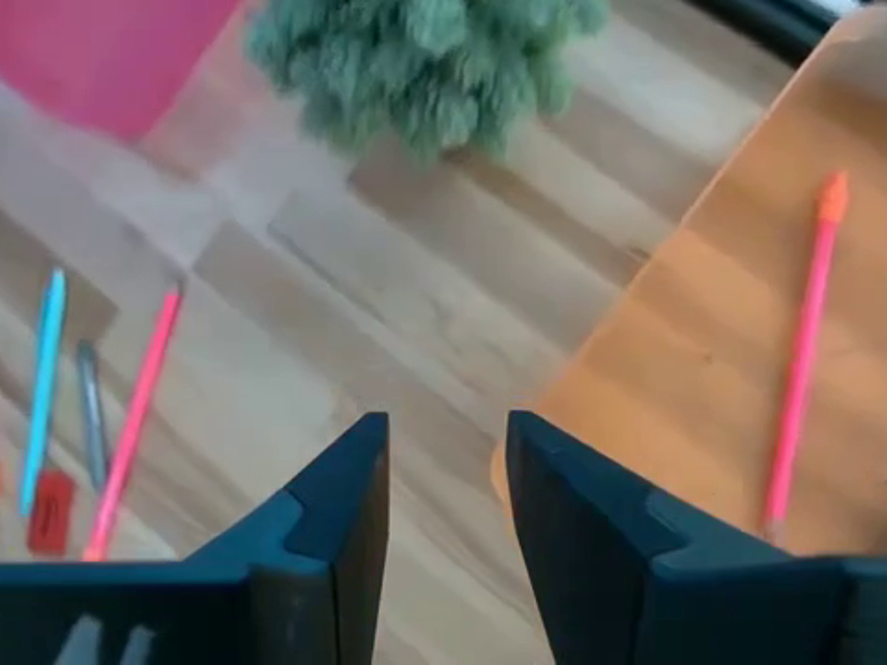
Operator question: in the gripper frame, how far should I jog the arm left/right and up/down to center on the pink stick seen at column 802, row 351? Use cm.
19 cm right; 6 cm down
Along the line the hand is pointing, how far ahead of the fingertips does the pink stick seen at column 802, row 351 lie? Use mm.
174 mm
